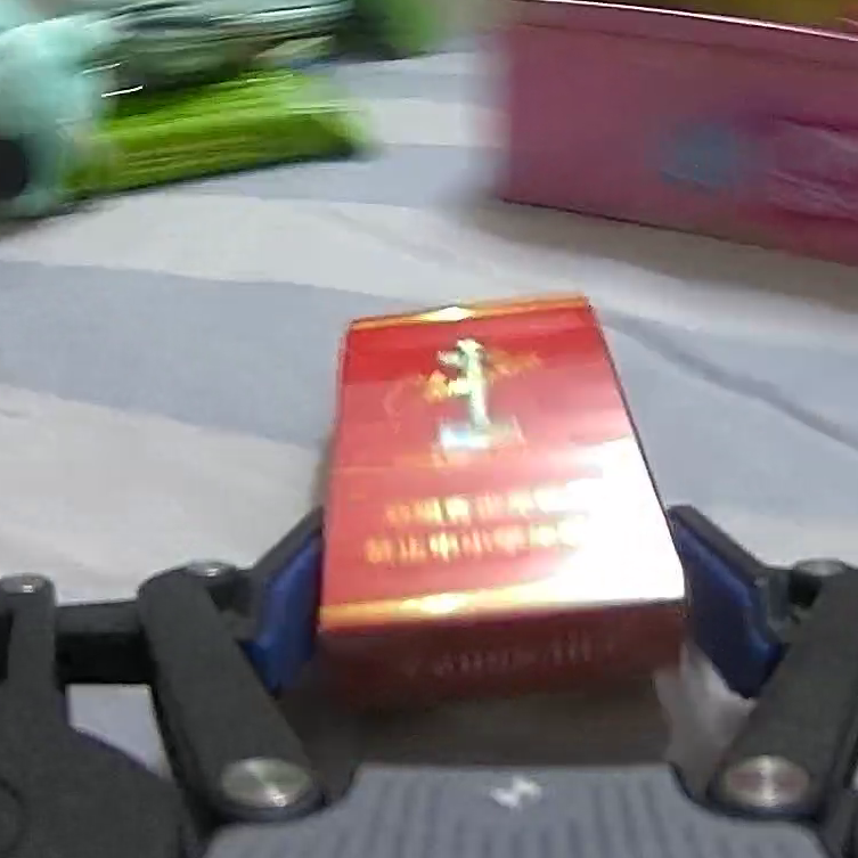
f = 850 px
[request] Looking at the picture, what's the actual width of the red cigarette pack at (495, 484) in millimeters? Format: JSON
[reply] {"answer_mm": 48}
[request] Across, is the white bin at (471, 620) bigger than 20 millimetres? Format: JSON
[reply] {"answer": null}
